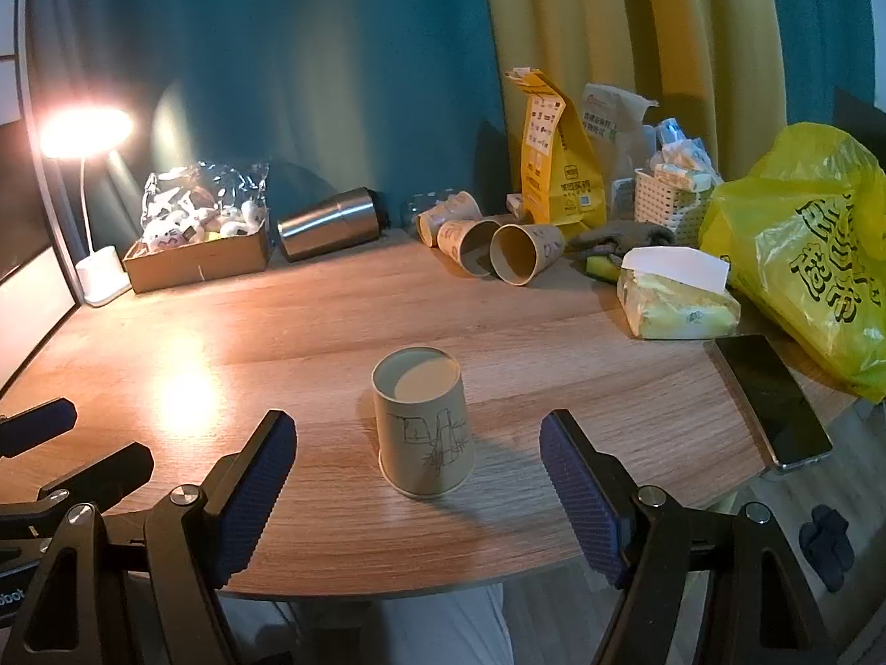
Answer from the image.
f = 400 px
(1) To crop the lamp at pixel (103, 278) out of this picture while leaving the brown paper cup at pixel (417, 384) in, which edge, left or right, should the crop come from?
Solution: Left.
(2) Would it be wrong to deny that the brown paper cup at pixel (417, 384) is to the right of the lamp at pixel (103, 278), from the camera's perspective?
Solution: Yes.
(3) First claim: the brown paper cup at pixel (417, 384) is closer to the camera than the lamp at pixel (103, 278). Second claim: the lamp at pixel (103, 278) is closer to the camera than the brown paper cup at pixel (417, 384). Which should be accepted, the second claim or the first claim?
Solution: The first claim.
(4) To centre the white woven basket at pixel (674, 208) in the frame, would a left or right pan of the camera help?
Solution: Right.
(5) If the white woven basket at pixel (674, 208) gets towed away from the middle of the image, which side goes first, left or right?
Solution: Right.
